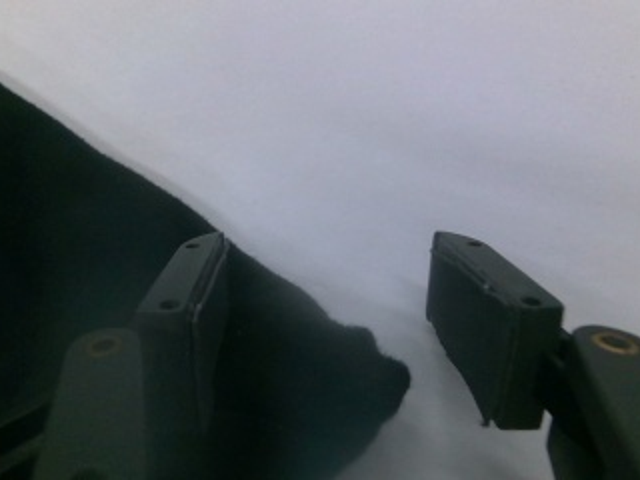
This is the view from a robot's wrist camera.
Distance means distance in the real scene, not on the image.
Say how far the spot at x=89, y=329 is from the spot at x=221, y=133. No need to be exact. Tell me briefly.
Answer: Somewhere around 8 cm.
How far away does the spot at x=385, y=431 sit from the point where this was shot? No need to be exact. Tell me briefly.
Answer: Roughly 9 cm.
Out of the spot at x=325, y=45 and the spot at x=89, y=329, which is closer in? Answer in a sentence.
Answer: The spot at x=89, y=329 sits closer.
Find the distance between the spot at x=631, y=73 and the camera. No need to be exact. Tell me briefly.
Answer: Roughly 16 cm.
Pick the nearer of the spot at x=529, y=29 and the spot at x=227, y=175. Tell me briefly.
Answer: the spot at x=227, y=175
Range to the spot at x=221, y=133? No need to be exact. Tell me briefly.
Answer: Looks like 15 cm.
